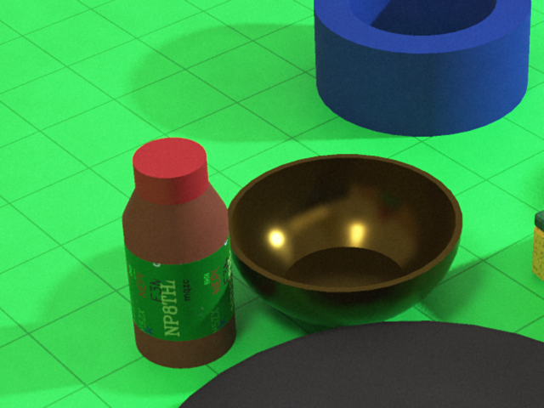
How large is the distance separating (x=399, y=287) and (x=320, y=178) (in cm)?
9.7

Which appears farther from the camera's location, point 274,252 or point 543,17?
point 543,17

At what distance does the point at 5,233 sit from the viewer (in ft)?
2.722

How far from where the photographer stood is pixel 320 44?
0.896m

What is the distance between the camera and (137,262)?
0.719 meters

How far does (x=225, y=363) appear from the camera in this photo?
74.4cm

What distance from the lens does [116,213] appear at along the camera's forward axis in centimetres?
83.9

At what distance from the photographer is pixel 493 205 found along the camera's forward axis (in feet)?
2.727

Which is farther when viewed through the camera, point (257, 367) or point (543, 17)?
point (543, 17)

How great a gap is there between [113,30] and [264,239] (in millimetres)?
243

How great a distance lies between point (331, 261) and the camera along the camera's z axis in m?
0.794

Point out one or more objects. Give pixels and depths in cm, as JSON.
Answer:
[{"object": "bowl", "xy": [344, 237], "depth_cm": 80.3}]

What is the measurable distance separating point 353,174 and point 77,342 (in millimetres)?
148

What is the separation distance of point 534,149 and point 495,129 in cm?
2.6

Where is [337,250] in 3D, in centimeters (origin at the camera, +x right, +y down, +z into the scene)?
(3.0, 2.1, 80.0)

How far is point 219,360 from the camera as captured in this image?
746mm

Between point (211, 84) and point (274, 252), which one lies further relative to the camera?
point (211, 84)

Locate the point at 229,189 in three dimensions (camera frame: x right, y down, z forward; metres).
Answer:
(-0.020, -0.007, 0.851)
